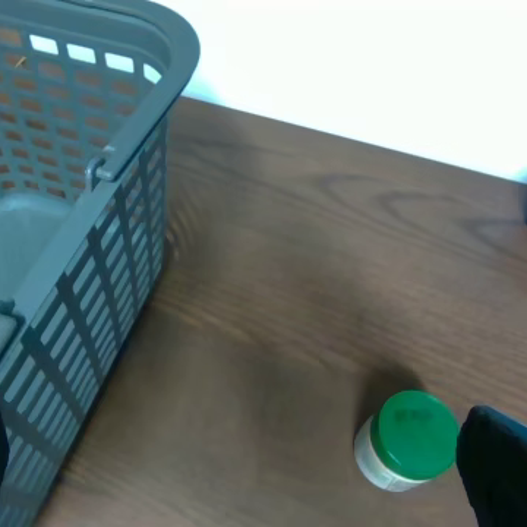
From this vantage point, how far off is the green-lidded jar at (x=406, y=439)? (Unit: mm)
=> 372 millimetres
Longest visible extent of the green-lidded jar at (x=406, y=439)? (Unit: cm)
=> 9.2 centimetres
